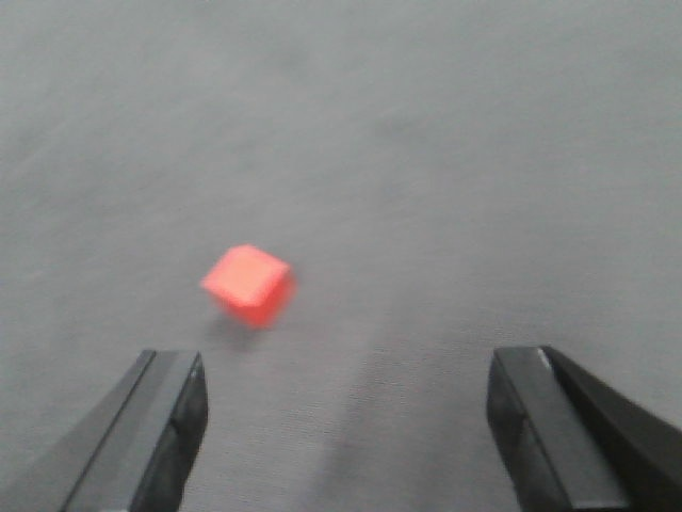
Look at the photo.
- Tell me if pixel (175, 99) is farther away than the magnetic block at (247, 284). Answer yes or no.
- yes
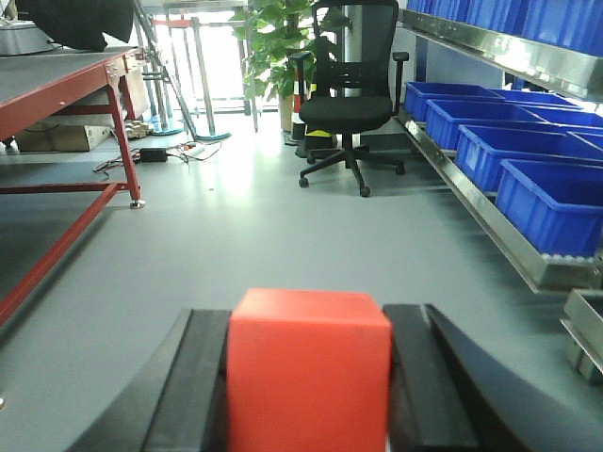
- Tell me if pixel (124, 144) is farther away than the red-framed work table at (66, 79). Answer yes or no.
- yes
